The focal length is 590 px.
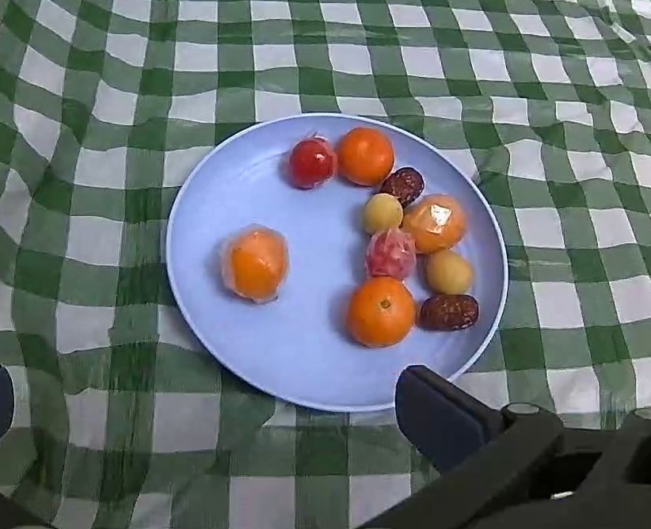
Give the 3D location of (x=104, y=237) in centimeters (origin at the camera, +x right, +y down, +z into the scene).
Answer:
(-13.0, -1.5, 33.1)

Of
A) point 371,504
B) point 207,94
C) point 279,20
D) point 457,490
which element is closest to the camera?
point 457,490

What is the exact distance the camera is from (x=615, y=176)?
1.372 ft

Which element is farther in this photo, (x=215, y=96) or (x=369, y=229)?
(x=215, y=96)

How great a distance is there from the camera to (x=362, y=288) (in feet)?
1.027

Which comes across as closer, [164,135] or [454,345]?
[454,345]

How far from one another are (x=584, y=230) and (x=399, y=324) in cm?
17.3

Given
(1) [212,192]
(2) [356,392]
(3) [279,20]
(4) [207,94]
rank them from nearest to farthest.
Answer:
(2) [356,392], (1) [212,192], (4) [207,94], (3) [279,20]

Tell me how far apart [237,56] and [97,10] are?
0.394 feet

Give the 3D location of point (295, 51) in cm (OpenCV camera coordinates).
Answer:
(-2.0, -16.8, 44.6)

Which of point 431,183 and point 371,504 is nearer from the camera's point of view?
point 371,504

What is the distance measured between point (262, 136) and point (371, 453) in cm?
20.5

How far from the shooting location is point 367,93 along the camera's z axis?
1.418 ft

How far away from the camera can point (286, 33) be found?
453 mm

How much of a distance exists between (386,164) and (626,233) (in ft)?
0.618

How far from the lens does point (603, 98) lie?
46.4cm

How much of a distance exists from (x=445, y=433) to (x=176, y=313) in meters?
0.219

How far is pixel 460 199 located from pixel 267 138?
13.0 cm

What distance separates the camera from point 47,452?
23.5cm

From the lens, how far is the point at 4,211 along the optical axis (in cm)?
27.6

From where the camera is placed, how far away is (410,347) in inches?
12.88

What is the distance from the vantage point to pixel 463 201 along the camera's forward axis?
1.202 feet

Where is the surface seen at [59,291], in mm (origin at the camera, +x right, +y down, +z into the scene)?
(-147, 16, 302)
